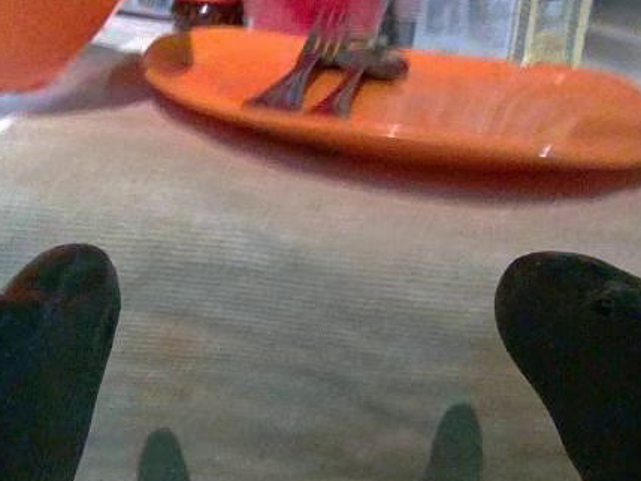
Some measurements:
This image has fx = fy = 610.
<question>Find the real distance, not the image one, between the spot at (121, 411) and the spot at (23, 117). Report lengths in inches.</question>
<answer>4.2 inches.</answer>
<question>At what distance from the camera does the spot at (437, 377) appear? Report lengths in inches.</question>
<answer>5.7 inches.</answer>
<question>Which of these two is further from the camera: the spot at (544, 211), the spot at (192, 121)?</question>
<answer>The spot at (192, 121).</answer>
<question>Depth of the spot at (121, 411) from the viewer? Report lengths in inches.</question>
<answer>5.9 inches.</answer>
